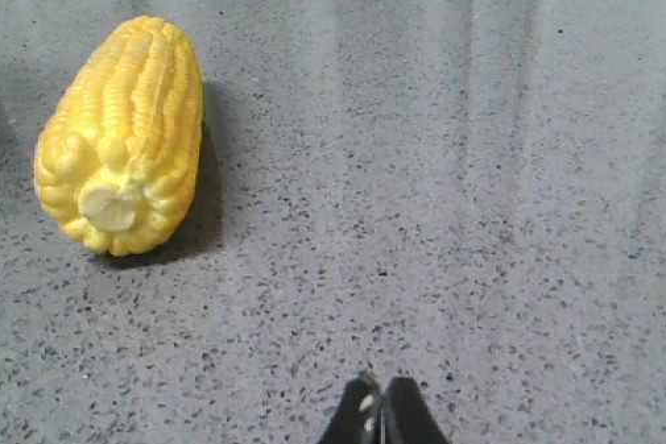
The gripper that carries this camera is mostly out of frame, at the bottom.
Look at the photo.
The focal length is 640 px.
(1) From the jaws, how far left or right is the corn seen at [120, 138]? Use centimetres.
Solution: 7.9 centimetres to the left
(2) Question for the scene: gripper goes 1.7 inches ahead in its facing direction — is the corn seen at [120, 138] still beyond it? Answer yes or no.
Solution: yes
